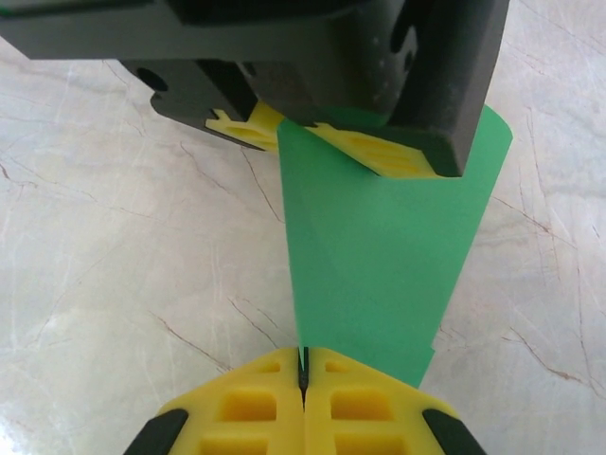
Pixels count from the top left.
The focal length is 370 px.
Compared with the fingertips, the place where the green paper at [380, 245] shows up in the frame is higher.
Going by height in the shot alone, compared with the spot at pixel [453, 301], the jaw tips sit lower.
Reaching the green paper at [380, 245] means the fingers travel 2.6 cm right, 1.2 cm up and 4.2 cm forward.
